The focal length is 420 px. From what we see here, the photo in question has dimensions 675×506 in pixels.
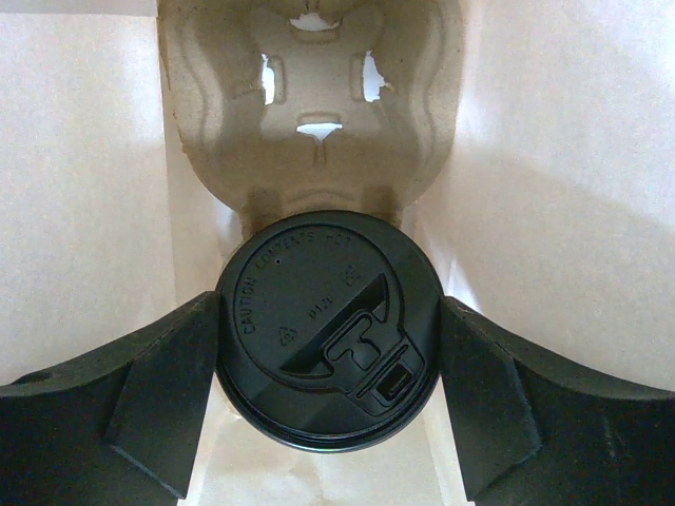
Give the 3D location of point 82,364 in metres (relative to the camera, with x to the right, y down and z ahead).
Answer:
(-0.051, 0.023, 0.083)

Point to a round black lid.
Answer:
[326,342]

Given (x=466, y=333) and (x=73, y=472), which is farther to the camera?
(x=466, y=333)

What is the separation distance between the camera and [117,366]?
79 mm

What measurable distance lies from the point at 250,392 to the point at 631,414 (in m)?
0.113

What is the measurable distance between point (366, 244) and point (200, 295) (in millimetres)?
60

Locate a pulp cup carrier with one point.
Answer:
(316, 96)

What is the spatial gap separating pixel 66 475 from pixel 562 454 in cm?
7.8

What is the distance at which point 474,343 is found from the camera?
0.106 meters

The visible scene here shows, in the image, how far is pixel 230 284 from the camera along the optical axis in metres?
0.145

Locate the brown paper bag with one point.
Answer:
(84,191)

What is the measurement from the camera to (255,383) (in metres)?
0.139

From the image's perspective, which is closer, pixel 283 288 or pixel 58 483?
pixel 58 483

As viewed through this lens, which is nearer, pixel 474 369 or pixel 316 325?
pixel 474 369

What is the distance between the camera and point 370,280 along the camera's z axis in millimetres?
148

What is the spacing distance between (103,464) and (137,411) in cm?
1.3

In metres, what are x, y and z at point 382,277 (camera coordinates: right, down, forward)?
(0.017, 0.009, 0.147)

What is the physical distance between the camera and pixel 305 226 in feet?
0.501

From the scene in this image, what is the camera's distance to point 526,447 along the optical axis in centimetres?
7.8

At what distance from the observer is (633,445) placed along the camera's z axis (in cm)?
5.3
